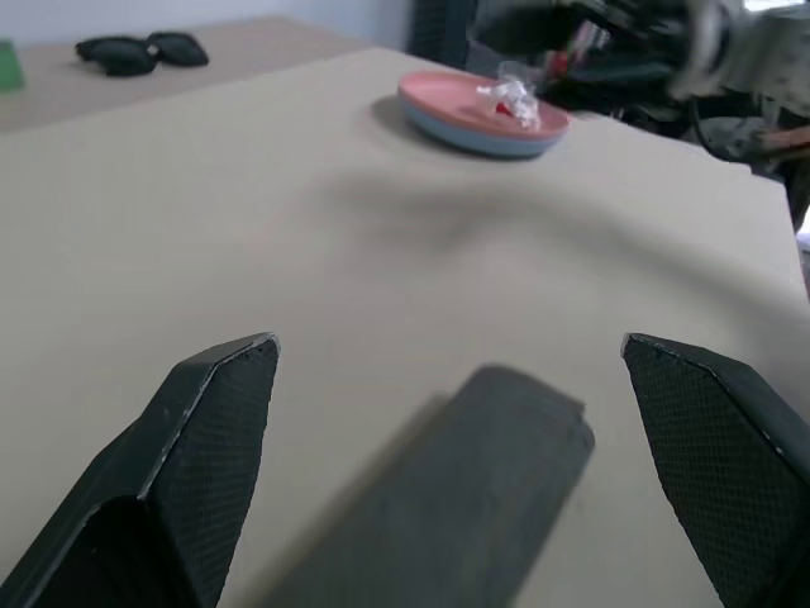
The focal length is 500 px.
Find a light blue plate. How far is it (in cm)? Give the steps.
Position in the image: (479, 142)
Edges: (407, 117), (547, 150)
Apparent size = √((547 - 407)² + (150 - 117)²) = 144 px
True size ≈ 14.2 cm
Distance from the camera = focal length · true size / apparent size = 500 · 14.2 / 144 = 49.3 cm
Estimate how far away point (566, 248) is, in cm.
38.2
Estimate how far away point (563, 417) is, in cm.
24.0
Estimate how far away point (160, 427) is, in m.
0.06
